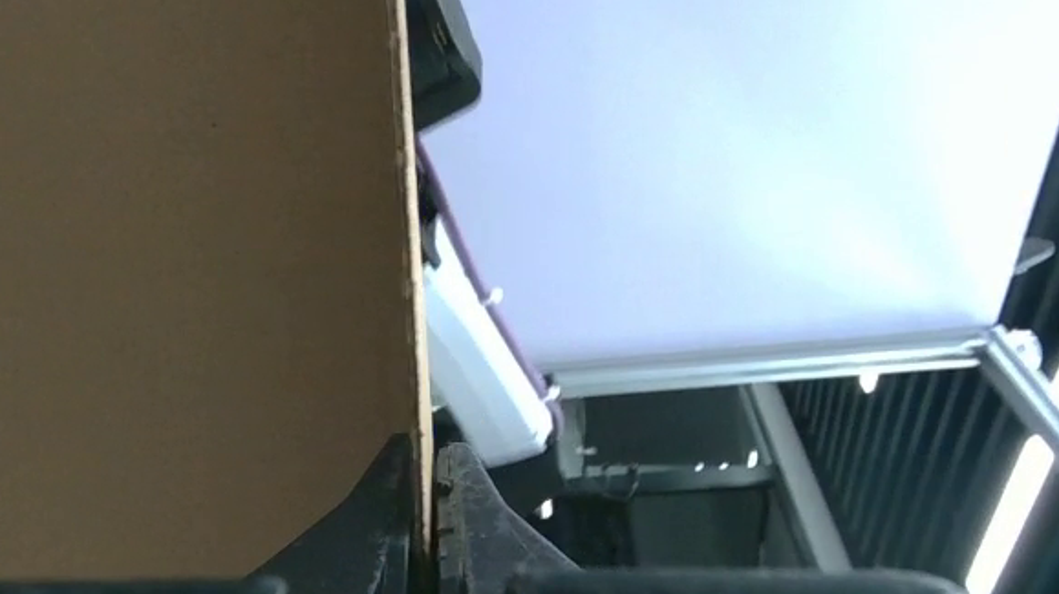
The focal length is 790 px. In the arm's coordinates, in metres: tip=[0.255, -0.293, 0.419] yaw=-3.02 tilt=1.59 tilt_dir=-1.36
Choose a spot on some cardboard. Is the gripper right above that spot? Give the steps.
Cardboard: pixel (41, 291)
Going straight down, the gripper lands at: (258, 455)
Error right in the image ~ -0.033 m
Error up in the image ~ 0.019 m
Image right, in the arm's axes = (cos(yaw), sin(yaw)) = (cos(-3.02), sin(-3.02)) = (-0.993, -0.121)
Image up, in the arm's axes = (-sin(yaw), cos(yaw)) = (0.121, -0.993)
Move = error right * image right + error up * image up = -0.033 * (-0.993, -0.121) + 0.019 * (0.121, -0.993) = (0.035, -0.015) m
Goal = tip + move = (0.255, -0.293) + (0.035, -0.015) = (0.290, -0.308) m
Distance to move = sqrt(0.035**2 + (-0.015)**2) = 0.038 m
Lined up (within 0.02 m)? 0.038 >= 0.02, so no
